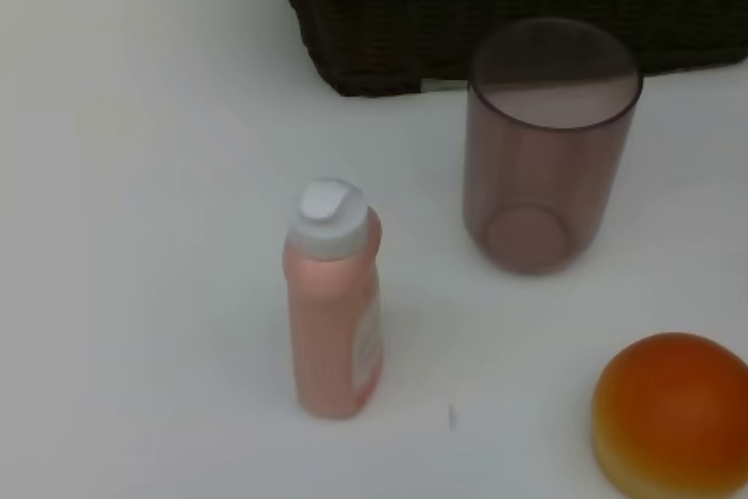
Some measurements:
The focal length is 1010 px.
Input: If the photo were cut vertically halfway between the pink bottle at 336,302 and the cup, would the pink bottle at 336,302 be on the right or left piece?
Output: Left.
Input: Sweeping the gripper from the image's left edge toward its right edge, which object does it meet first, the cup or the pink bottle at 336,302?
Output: The pink bottle.
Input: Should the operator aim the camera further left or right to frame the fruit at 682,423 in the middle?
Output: Right.
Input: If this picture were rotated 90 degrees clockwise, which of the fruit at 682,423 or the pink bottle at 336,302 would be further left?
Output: The fruit.
